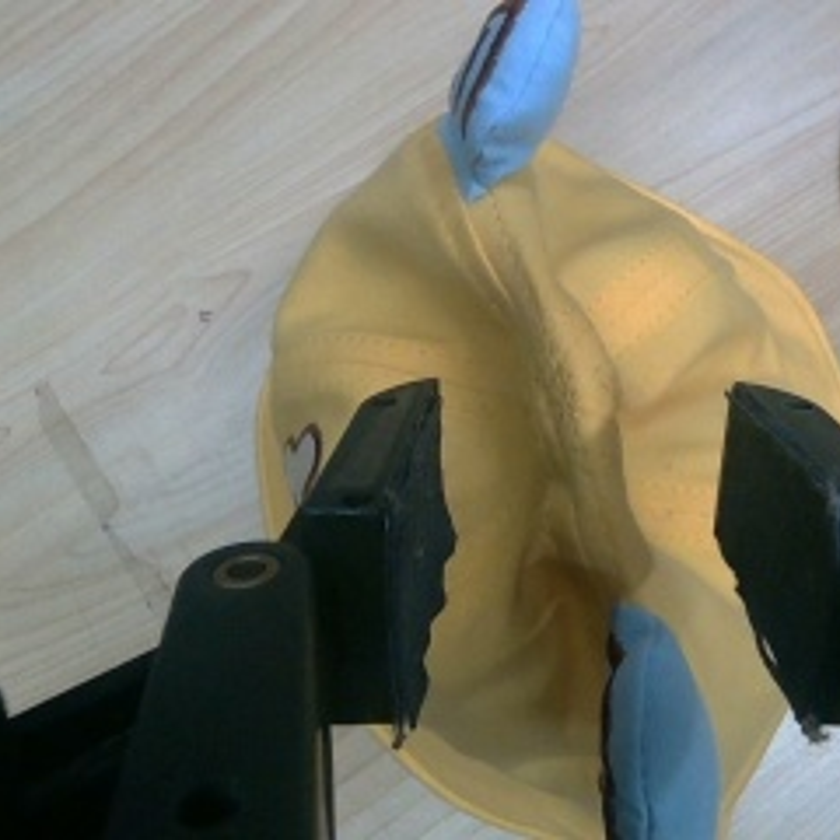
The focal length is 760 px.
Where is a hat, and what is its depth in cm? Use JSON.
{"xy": [512, 278], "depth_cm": 13.1}
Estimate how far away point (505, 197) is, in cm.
13.8
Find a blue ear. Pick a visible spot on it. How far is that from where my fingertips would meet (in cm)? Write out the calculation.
Where the fingertips would meet: pixel (579, 471), depth ≈ 11.4 cm
Blue ear: pixel (512, 82), depth ≈ 13.0 cm
Forward = object depth − fingertip depth = 13.0 − 11.4 = 1.6 cm
Right of the fingertips ≈ -1.0 cm
Down from the fingertips ≈ -6.5 cm
Straight-line distance = √(forward² + right² + down²) = √(1.6² + (-1.0)² + (-6.5)²) = 6.8 cm
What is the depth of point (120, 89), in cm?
28.3
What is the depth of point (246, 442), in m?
0.261
